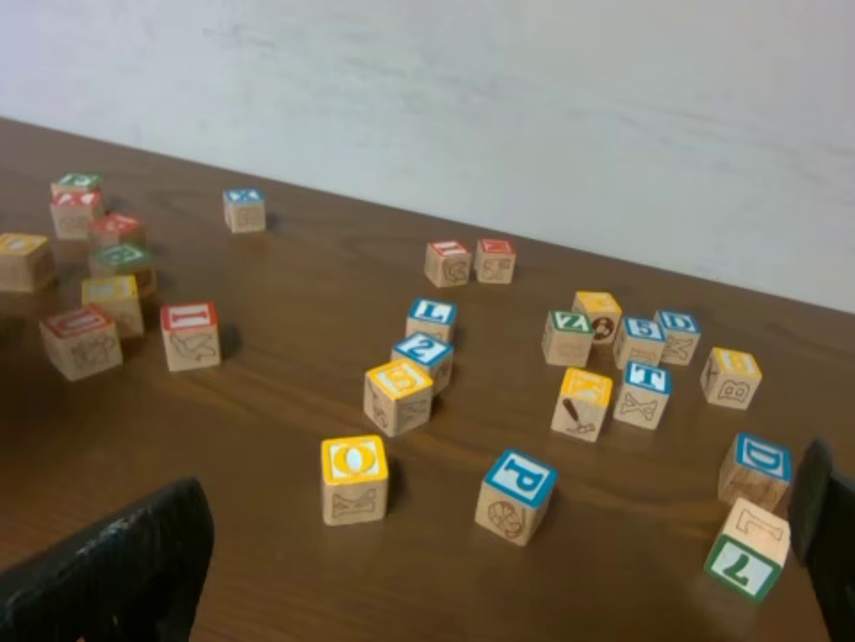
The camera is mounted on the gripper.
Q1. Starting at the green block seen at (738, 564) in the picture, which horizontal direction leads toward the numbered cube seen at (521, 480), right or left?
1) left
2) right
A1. 1

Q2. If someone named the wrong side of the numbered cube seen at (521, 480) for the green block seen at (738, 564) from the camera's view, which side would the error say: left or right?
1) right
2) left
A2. 2

